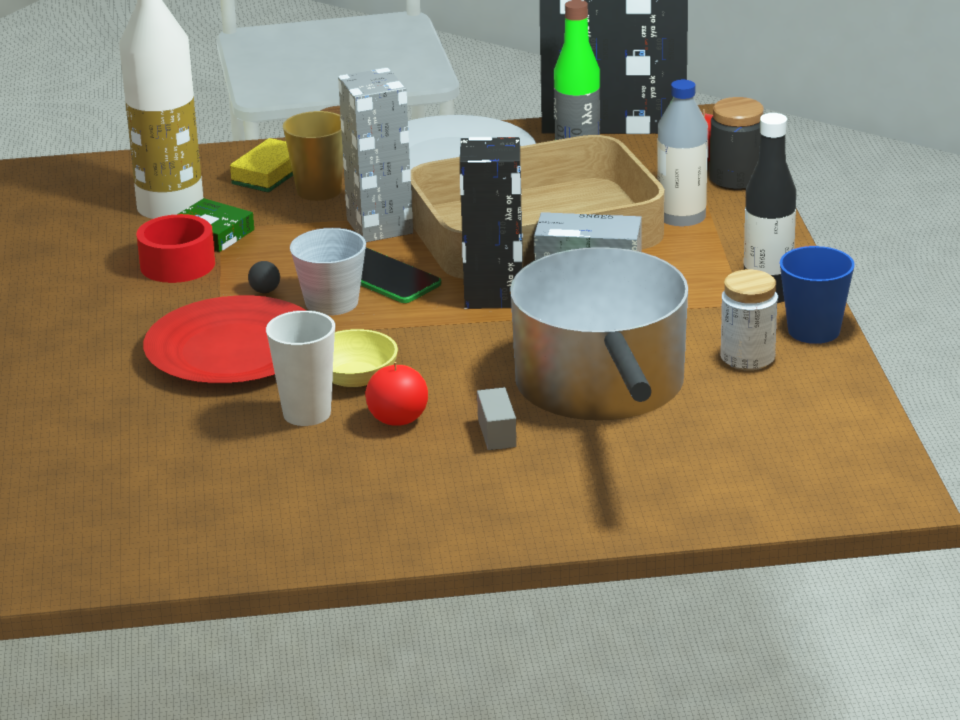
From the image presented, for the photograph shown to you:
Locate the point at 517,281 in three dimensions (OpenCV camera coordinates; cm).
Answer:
(4.3, -8.9, 278.7)

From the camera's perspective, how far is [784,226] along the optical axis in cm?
290.2

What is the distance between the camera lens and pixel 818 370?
2812 millimetres

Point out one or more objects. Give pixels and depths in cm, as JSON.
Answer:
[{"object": "plate", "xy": [216, 339], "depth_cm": 290.6}]

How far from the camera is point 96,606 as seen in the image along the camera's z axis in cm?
245.0

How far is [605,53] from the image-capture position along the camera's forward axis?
10.907 feet

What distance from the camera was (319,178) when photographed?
10.528 feet

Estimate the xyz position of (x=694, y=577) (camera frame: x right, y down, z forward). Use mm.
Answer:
(357, 362, 4076)

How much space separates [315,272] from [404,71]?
192.5 centimetres

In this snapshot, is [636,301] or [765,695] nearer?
[636,301]

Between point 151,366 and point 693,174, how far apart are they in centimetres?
73.8

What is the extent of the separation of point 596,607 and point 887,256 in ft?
4.485

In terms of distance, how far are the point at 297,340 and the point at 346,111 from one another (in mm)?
434

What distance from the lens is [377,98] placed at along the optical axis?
303.0cm

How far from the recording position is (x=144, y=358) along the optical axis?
9.450 ft

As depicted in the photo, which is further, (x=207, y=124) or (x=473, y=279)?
(x=207, y=124)

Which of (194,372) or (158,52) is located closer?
(194,372)

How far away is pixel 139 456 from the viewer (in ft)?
8.834
